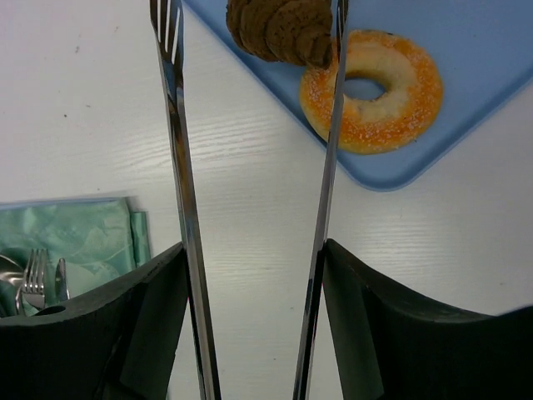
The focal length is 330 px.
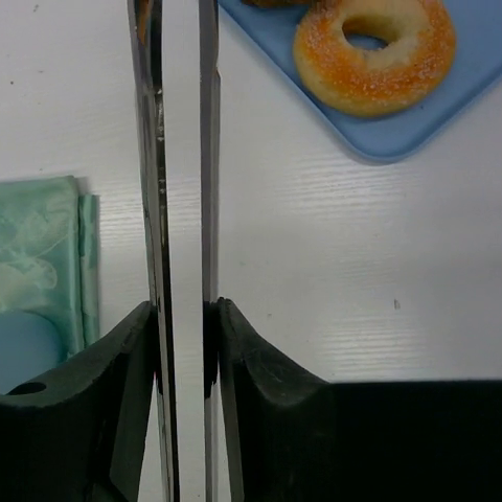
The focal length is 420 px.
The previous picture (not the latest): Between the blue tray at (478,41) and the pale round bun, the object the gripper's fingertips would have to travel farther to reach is the blue tray.
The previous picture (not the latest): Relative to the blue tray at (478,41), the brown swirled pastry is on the left in the image.
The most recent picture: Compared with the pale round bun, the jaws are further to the left in the image.
